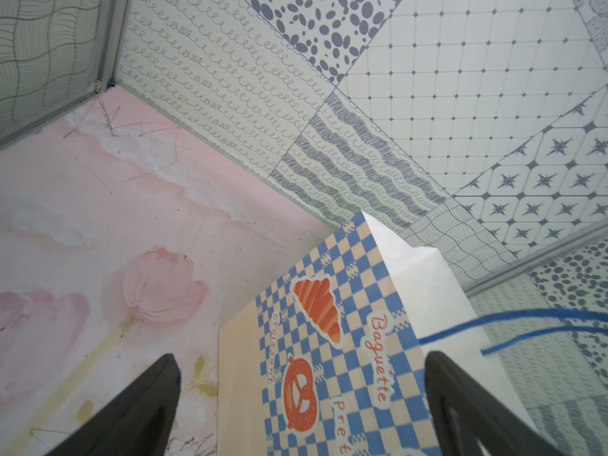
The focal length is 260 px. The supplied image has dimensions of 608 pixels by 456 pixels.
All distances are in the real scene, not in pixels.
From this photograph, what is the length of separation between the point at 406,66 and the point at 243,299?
0.51m

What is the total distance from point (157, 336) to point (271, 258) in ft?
0.78

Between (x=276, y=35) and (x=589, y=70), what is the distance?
602 millimetres

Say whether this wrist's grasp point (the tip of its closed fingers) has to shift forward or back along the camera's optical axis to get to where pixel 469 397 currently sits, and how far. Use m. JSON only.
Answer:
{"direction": "back", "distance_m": 0.023}

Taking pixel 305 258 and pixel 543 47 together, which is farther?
pixel 543 47

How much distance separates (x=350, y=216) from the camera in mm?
747

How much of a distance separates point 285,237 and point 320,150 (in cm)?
21.6

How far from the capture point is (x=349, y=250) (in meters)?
0.22

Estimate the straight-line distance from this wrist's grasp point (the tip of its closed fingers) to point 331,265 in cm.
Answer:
14.1

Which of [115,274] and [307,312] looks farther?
[115,274]

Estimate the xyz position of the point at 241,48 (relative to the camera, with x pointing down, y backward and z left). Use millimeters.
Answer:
(-327, -488, 121)

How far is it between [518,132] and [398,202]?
28.8 centimetres

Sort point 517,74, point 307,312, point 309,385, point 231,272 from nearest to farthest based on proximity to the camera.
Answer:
point 309,385
point 307,312
point 231,272
point 517,74

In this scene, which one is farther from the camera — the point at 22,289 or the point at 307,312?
the point at 22,289

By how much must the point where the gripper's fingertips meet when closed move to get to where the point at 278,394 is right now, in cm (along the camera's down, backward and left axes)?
(9.7, -14.6, 2.3)

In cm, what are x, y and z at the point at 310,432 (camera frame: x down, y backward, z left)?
(14.9, -20.3, -0.5)

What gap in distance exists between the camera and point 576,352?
26.13 inches

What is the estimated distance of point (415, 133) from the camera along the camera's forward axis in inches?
22.78

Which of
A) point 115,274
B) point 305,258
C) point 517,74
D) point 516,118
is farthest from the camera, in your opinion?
point 516,118

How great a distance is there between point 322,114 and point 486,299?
0.82m

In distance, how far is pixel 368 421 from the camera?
173 millimetres

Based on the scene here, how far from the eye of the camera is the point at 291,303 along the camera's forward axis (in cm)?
26.1

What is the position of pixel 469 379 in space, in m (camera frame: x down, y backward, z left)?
(0.043, -0.079, -0.050)

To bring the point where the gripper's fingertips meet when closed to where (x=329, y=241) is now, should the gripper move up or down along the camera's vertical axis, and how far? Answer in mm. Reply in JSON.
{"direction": "up", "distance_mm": 37}

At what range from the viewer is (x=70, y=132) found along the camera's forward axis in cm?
39.1

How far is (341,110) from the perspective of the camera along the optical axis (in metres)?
0.55

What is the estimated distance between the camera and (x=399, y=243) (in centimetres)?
24.1
